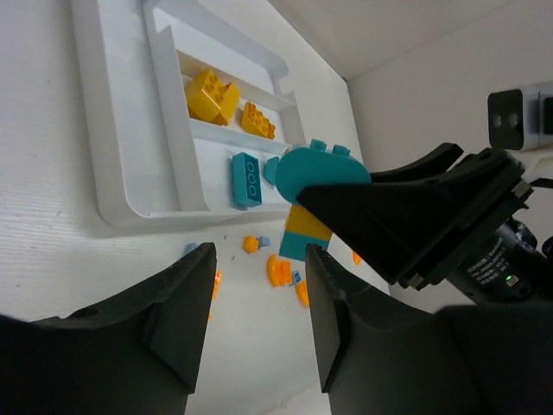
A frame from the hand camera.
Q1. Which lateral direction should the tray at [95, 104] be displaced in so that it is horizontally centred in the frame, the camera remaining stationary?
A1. Right

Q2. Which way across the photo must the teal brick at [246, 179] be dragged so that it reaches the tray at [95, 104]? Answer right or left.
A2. Left

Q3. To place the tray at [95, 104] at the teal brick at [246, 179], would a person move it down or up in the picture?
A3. Down

